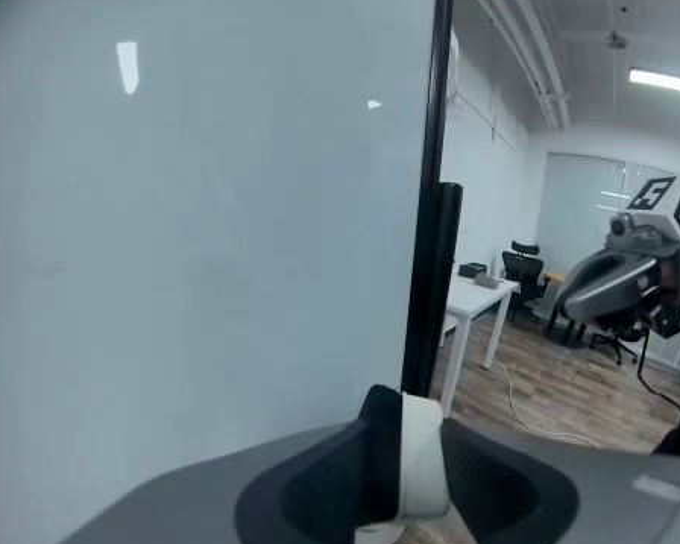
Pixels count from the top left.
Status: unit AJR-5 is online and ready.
What's the depth of the point at (422, 476) in this frame? Answer in m. 0.07
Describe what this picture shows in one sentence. A gripper holds a black and white object beside a large glossy white board, with a white table, black office chairs and another gripper-like device visible in the room behind.
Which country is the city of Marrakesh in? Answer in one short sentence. Marrakesh is in Morocco.
Please tell me whether the surface at (481, 163) or the surface at (257, 215) is farther from the camera. surface at (481, 163)
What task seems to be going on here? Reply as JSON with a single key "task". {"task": "using a gripper to hold a black and white object, possibly an eraser, near a whiteboard"}
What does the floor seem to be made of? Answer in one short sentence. The floor seems to be made of wood or wood-look planks.
What's the as-the-crow-flies distance from the surface at (551, 357) to the surface at (560, 263)? Answer in m. 1.42
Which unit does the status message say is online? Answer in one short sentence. The unit that is online is AJR-5.
what's the real distance the surface at (487, 322) to the point at (422, 476)
Answer in m. 2.79
